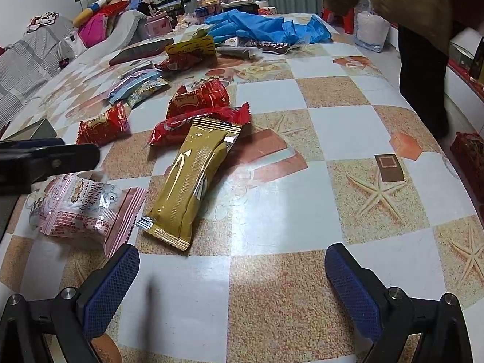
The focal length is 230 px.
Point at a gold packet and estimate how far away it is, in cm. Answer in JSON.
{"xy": [192, 183], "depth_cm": 13.8}
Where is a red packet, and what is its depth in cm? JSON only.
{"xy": [172, 131], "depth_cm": 17.3}
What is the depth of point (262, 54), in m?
0.280
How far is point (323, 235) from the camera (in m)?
0.117
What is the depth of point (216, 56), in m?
0.306
